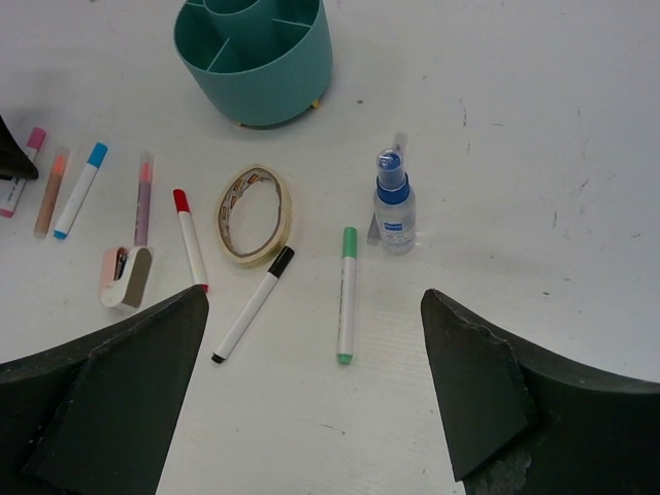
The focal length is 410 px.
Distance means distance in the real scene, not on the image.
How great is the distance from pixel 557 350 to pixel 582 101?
0.802 ft

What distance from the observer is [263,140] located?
0.444 metres

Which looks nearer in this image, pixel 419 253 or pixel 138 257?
pixel 419 253

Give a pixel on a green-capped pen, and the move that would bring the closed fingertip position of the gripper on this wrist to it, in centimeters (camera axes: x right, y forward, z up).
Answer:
(348, 294), offset (2.2, 20.7, -1.9)

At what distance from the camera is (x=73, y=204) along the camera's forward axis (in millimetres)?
453

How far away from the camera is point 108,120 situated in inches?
19.76

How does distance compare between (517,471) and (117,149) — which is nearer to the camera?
(517,471)

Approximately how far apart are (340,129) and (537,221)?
0.215 m

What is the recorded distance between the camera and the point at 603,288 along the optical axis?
0.326 meters

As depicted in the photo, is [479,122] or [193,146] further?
[193,146]

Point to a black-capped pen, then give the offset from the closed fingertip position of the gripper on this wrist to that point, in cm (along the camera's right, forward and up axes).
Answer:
(253, 303), offset (-6.5, 22.1, -2.9)

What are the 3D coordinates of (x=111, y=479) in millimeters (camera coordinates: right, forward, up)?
(-48, 88, -50)

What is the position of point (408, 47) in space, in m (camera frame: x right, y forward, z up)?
(0.089, 0.453, 0.232)

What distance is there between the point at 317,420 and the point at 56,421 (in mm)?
286

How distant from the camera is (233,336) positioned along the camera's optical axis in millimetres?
363

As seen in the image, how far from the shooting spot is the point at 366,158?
41.1 centimetres

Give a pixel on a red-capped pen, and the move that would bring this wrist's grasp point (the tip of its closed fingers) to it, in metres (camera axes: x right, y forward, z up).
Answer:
[191, 237], offset (-0.135, 0.261, 0.033)

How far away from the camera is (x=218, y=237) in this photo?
39.4 cm

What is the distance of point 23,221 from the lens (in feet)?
1.540

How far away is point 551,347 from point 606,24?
34.6cm
